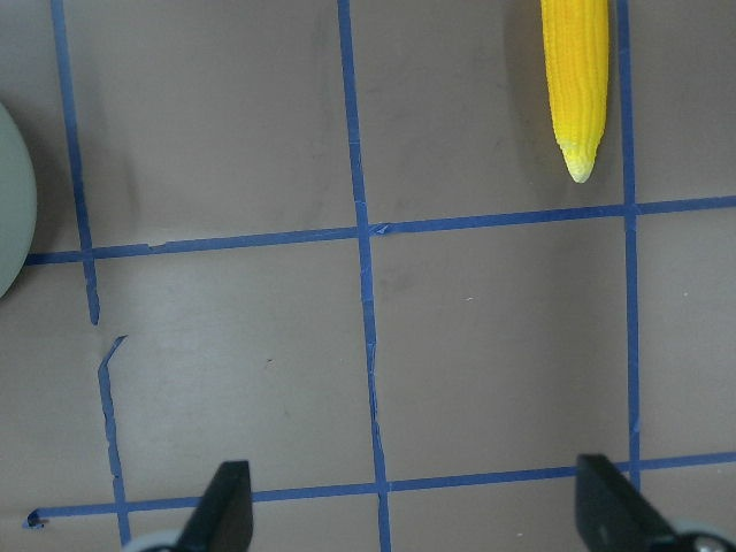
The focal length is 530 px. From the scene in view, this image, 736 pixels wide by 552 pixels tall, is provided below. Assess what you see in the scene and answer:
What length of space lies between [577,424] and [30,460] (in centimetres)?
51.1

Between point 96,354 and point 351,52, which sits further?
point 96,354

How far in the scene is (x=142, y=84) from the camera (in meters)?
0.46

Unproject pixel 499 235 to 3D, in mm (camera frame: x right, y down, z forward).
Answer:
(115, -38, 473)

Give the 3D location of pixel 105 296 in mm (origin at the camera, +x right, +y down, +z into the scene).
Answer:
(-236, 16, 477)

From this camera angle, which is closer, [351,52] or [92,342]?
[351,52]

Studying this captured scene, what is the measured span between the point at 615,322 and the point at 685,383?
3.54 inches

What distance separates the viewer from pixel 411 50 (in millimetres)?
453

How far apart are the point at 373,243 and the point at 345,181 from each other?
0.06 metres

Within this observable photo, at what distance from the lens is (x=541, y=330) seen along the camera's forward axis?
48.4 cm

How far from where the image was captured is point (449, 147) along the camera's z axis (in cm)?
46.4

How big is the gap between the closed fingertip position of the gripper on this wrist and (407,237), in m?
0.33

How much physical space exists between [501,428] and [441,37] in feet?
1.16

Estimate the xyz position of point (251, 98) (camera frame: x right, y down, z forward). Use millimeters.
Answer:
(-101, -154, 457)

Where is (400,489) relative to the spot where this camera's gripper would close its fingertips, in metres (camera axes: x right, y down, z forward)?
(0.017, 0.141, 0.342)

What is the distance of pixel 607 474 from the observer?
0.13 m

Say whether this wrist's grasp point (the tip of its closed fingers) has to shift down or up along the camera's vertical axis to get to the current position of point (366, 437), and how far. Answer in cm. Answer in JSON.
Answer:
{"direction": "down", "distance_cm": 9.1}

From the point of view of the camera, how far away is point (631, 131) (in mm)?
463

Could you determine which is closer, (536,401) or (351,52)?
(351,52)

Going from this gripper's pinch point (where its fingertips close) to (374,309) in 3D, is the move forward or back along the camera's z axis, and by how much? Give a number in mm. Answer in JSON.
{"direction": "forward", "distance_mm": 321}

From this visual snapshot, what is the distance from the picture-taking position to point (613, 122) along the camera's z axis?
462mm

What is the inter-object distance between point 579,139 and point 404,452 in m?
0.31

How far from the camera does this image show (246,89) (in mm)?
456

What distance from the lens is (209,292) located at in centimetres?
47.8

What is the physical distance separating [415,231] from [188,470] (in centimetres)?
30.7
